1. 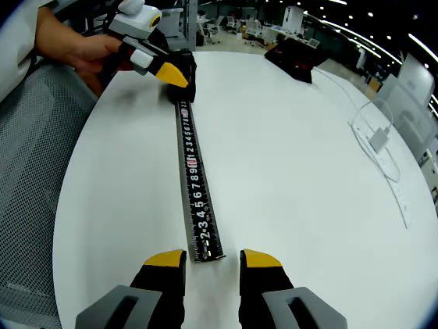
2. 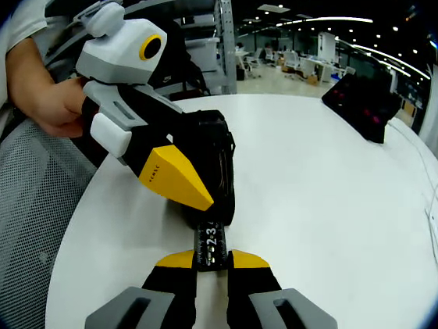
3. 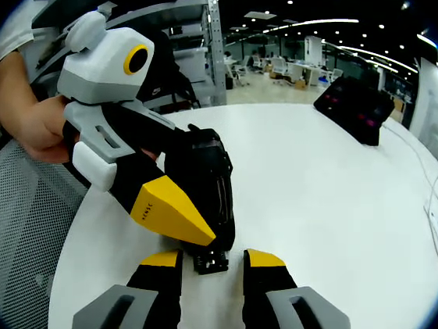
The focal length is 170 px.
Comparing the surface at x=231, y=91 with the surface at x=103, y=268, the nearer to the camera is the surface at x=103, y=268.
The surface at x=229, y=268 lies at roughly 121mm from the camera.
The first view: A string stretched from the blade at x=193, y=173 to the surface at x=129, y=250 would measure 107mm.
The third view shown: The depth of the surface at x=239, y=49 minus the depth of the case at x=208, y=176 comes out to 4394mm.
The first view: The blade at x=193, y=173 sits 177mm from the camera.
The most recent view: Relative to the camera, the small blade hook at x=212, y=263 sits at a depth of 114mm.
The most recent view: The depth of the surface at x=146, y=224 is 81mm.
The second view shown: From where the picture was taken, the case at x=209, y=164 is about 122mm away.
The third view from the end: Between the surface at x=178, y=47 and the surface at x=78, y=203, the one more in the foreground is the surface at x=78, y=203.
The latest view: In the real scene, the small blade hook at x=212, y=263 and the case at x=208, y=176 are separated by 70mm, point to point.
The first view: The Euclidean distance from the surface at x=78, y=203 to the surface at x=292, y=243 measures 251mm.
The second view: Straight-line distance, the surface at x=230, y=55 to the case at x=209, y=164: 836mm.
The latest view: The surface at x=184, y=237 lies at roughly 86mm from the camera.
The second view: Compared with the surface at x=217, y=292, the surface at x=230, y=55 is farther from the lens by 625mm.
